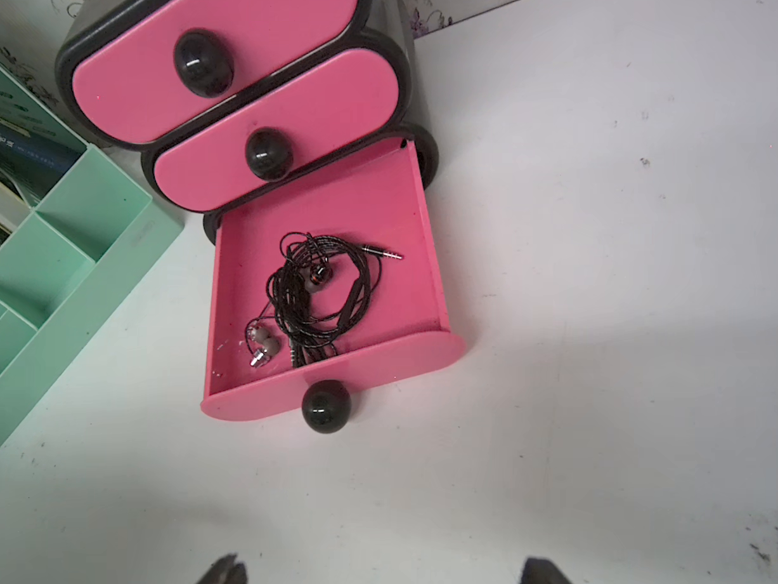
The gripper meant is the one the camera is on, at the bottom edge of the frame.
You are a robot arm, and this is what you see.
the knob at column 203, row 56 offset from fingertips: Left by 9.1 cm, up by 11.1 cm, forward by 19.7 cm
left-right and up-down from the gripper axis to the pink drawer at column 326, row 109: Left by 3.3 cm, up by 8.8 cm
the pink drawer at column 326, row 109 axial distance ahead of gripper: 23.9 cm
